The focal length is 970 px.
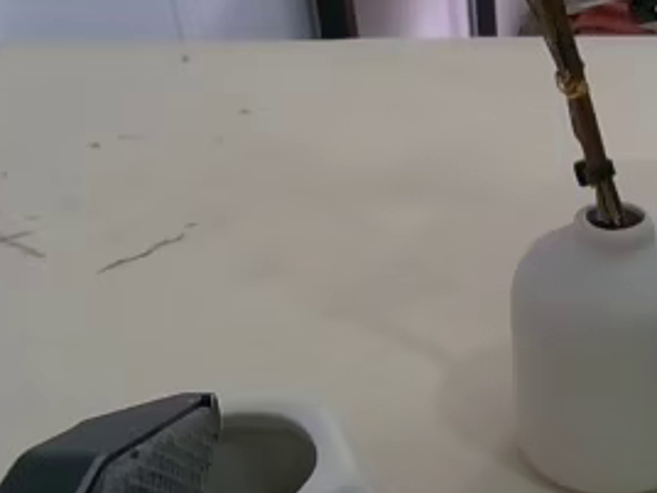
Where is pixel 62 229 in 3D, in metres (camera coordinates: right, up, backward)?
(-0.146, 0.008, -0.572)

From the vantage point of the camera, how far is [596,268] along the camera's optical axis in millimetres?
287

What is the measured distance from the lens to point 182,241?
53.8cm

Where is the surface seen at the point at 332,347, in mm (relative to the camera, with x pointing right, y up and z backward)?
(2, -44, -421)

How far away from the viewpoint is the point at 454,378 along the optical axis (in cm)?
38.5

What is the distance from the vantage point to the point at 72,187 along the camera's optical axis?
24.60 inches

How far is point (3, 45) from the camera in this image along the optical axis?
938 mm

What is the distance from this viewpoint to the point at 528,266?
30.6cm

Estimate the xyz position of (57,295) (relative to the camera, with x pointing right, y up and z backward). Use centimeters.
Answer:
(-13.3, -2.6, -50.7)

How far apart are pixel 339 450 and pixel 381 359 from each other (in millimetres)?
255

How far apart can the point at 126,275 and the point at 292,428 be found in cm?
36.6

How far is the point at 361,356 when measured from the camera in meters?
0.411

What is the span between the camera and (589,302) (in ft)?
0.935

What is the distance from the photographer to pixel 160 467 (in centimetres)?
8.8
